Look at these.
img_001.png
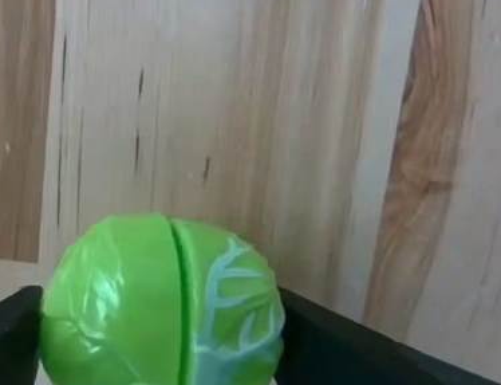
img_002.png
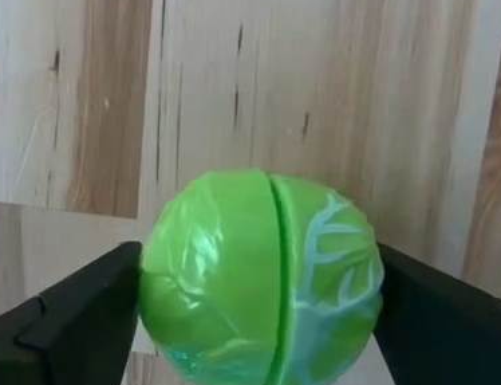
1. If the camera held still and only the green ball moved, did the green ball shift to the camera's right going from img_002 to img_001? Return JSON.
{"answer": "no"}
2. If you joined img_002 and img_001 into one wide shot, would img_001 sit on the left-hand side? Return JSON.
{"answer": "no"}
